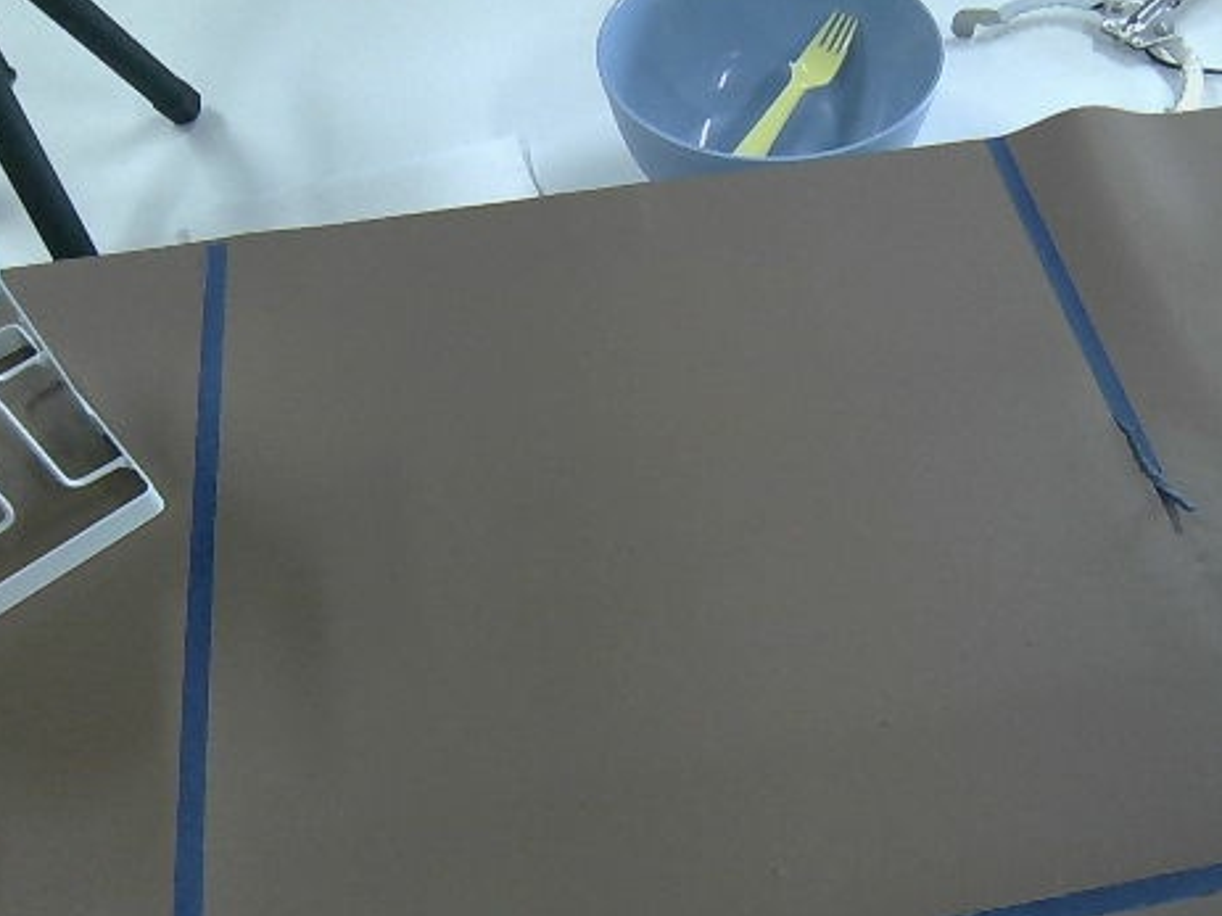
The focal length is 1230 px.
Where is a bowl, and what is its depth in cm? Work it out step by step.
Position in the image: (700, 43)
Endpoints: (599, 77), (939, 31)
Size in the image = √((939 - 599)² + (77 - 31)²) = 343 px
Physical size ≈ 19.5 cm
Distance from the camera = focal length × physical size / size in the image = 1230 × 19.5 / 343 = 69.9 cm
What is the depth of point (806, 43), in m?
0.75
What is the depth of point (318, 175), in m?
0.77
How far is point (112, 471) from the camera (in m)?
0.52
